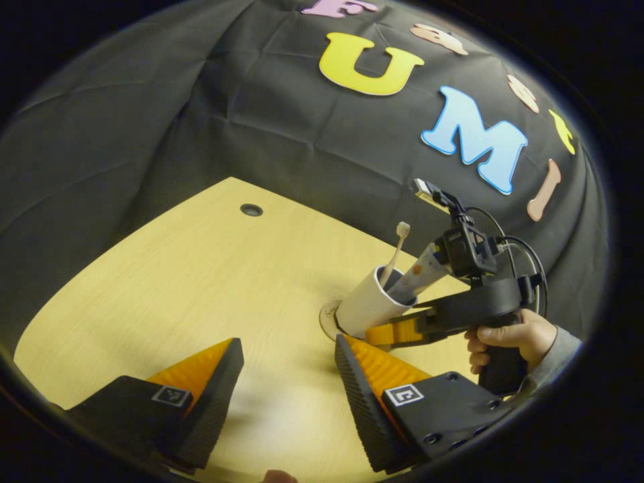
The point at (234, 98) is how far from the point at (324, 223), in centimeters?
66.6
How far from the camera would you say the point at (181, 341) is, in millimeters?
209
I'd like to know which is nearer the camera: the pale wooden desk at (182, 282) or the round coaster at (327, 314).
pale wooden desk
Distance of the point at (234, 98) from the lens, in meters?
0.614
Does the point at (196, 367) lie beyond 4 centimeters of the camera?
yes
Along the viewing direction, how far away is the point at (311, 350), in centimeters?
28.8
